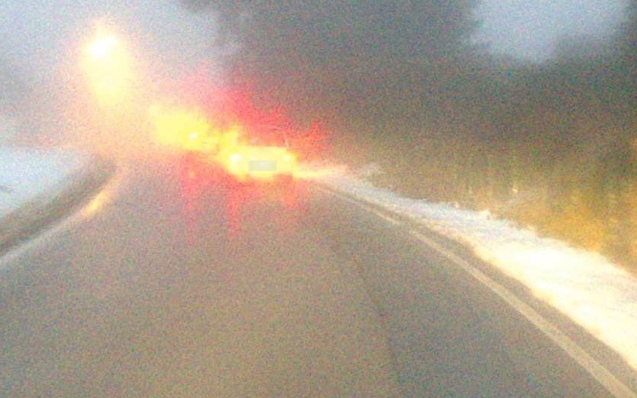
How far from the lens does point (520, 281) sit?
1113 cm

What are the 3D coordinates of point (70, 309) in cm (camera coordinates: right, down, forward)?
(-197, 84, 1004)

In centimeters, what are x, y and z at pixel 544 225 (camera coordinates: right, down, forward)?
(290, 34, 1560)

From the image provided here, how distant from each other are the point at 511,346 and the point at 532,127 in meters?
14.0

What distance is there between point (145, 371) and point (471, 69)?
83.3 feet

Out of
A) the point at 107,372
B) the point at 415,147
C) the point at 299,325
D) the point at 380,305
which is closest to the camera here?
the point at 107,372

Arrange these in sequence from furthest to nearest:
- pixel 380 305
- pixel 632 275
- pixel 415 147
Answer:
pixel 415 147, pixel 632 275, pixel 380 305

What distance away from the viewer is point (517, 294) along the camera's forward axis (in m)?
10.5

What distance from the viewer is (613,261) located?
492 inches

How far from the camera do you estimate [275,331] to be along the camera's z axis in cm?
885

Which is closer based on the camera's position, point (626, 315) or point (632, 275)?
point (626, 315)

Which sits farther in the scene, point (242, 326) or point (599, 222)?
point (599, 222)

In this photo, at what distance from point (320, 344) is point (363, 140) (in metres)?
23.6

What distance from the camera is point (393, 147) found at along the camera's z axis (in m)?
31.7

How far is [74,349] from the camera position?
8246mm

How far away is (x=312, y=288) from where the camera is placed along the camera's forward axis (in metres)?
11.1

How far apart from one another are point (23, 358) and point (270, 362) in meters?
1.54

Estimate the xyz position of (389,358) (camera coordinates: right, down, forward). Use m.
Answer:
(0.46, 0.96, 7.78)

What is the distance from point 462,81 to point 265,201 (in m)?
7.06

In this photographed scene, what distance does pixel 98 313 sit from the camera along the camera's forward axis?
32.6 feet

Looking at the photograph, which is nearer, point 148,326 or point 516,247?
point 148,326

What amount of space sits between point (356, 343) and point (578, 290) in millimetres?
2788

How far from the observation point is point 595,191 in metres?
15.6
